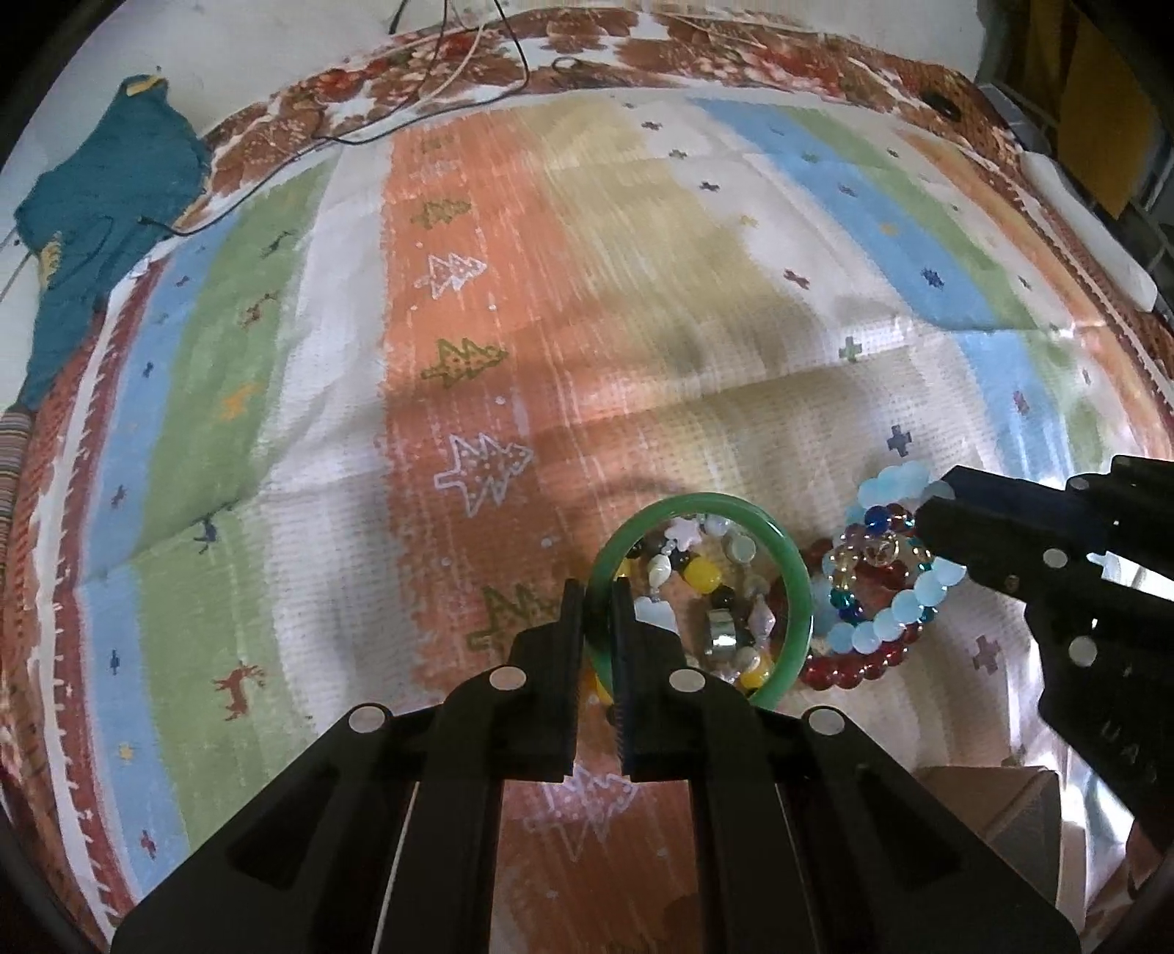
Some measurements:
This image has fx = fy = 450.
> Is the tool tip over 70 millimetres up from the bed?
No
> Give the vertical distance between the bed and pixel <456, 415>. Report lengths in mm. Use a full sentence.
Pixel <456, 415> is 0 millimetres above the bed.
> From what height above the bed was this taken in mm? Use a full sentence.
The camera is 164 millimetres above the bed.
